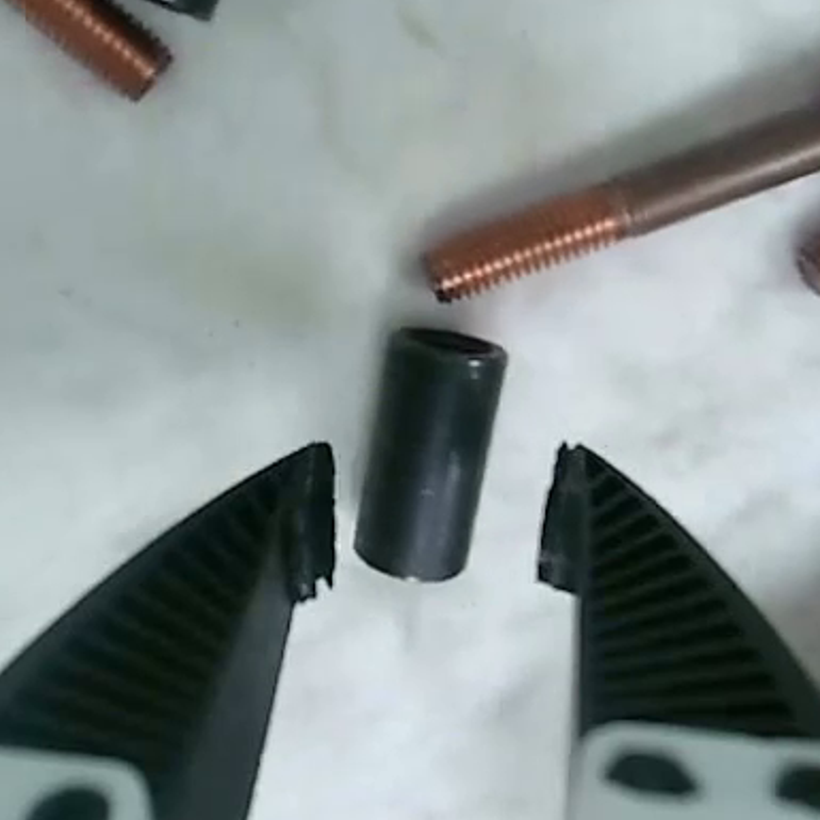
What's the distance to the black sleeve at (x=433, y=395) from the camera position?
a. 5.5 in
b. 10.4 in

a

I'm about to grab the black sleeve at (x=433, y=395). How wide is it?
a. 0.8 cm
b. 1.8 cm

b

